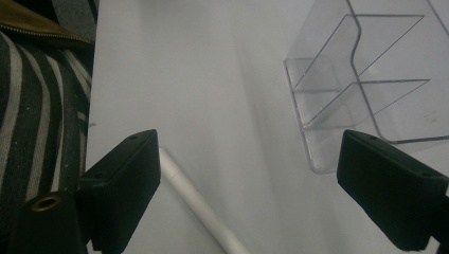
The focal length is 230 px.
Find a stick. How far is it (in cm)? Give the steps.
Location: (195, 204)
Endpoints: (191, 211), (204, 200)
Size in pixels = sqrt((204 - 191)^2 + (211 - 200)^2) = 17 px
True size: about 1.3 cm
Distance = focal length * true size / size in pixels = 230 * 1.3 / 17 = 17.6 cm
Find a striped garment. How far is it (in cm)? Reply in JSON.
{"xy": [37, 118], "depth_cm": 19.9}
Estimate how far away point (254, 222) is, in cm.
18.4
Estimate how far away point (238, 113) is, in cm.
22.1
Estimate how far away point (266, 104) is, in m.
0.23
